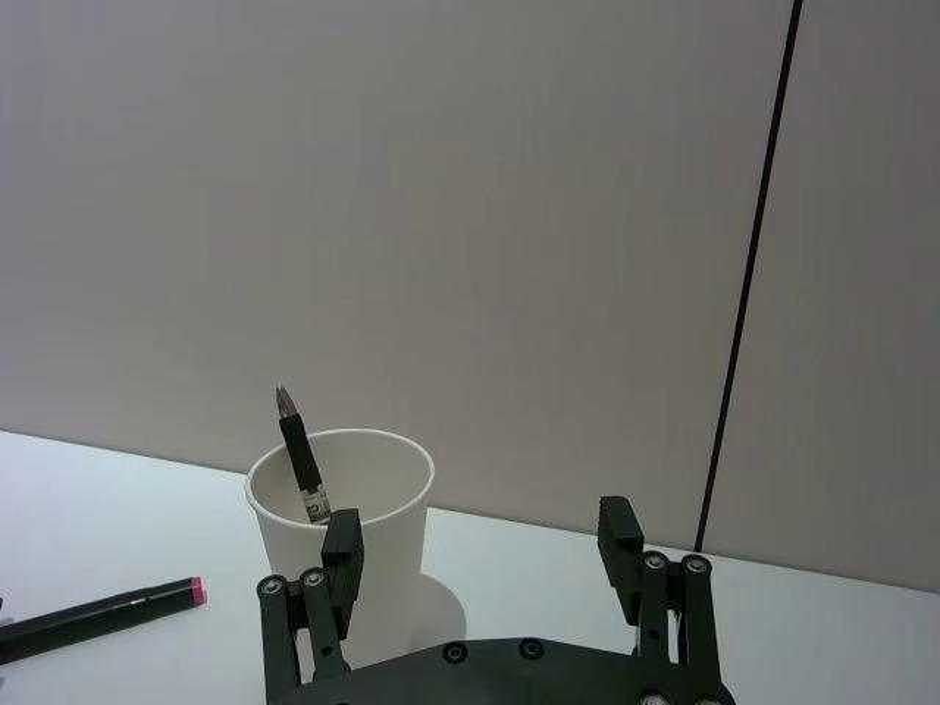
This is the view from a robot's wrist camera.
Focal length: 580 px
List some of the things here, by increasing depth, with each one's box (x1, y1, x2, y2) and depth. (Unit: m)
black pen: [276, 386, 330, 523]; 0.305 m
black pen: [0, 577, 206, 664]; 0.312 m
white paper cup: [245, 429, 435, 667]; 0.325 m

